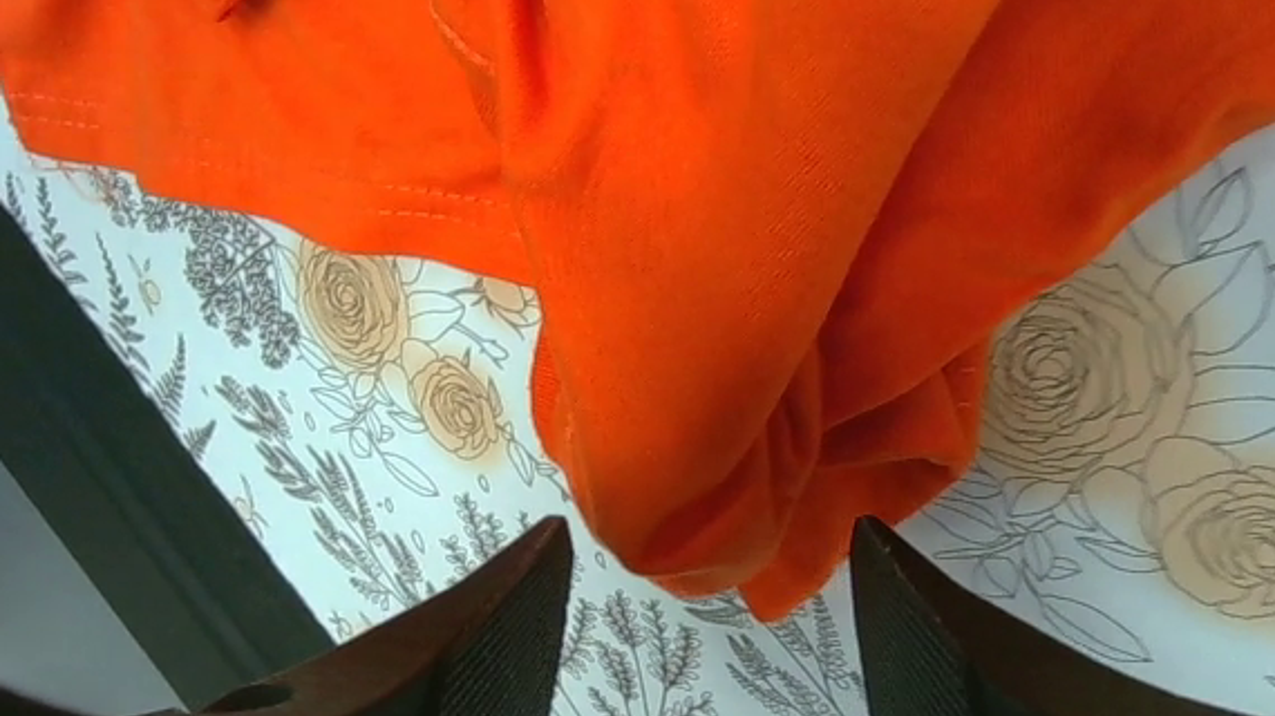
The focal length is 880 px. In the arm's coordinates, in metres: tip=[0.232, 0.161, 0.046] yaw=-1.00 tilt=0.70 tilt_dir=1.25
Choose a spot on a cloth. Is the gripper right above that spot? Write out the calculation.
Cloth: at (784, 130)
Where the gripper would land: (708, 534)
Error right in the image ≈ 0.019 m
Error up in the image ≈ 0.065 m
Image right, in the arm's axes = (cos(yaw), sin(yaw)) = (cos(-1.00), sin(-1.00)) = (0.540, -0.841)
Image up, in the arm's axes = (-sin(yaw), cos(yaw)) = (0.841, 0.540)
Move = error right × image right + error up × image up = 0.019 × (0.540, -0.841) + 0.065 × (0.841, 0.540) = (0.065, 0.019) m
Target = tip + move = (0.232, 0.161) + (0.065, 0.019) = (0.297, 0.180) m
Distance to move = √(0.065² + 0.019²) = 0.068 m
Lined up (within 0.02 m)? 0.068 ≥ 0.02, so no
